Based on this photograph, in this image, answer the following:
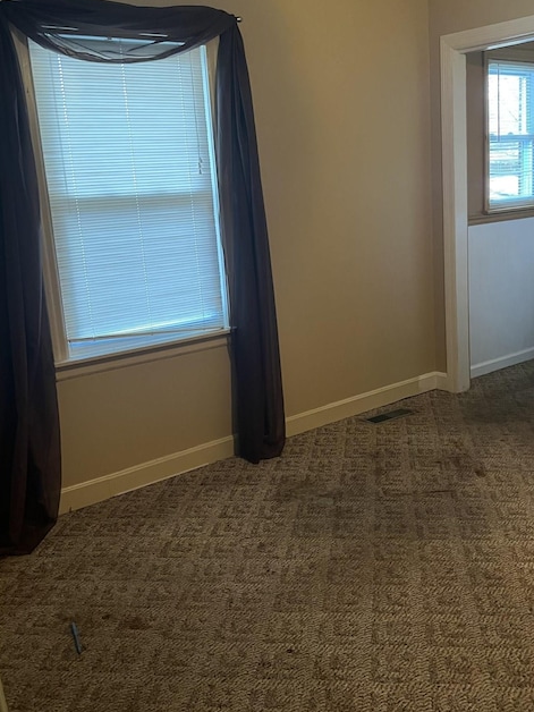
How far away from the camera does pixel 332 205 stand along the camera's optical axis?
364cm

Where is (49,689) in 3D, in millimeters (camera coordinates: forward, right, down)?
(2002, -611, 938)

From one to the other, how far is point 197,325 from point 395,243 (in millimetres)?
1366

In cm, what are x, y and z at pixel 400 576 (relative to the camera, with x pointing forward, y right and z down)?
(239, 46, 76)

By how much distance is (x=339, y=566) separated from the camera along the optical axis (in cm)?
248

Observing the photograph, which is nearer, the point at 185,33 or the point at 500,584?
the point at 500,584

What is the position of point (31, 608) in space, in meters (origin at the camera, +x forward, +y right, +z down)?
(2.39, -0.79, 0.85)

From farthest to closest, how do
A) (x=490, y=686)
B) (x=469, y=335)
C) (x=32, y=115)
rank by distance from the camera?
(x=469, y=335), (x=32, y=115), (x=490, y=686)

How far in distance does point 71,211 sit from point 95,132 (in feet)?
1.15

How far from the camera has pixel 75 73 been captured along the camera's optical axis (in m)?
2.81

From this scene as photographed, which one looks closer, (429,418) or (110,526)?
(110,526)

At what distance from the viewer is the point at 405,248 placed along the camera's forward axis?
403cm

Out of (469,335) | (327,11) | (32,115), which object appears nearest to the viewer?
(32,115)

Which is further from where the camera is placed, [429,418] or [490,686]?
[429,418]

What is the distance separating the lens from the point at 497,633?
2052 millimetres

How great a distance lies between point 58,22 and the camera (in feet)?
8.72

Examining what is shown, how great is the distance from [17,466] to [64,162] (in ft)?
4.07

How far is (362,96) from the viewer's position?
3.65 m

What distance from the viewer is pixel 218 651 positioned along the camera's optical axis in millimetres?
2100

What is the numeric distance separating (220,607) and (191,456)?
1.13 metres

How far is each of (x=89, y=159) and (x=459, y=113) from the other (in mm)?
2181

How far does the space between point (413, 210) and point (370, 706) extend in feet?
9.48

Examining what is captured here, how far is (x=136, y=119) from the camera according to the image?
298 cm
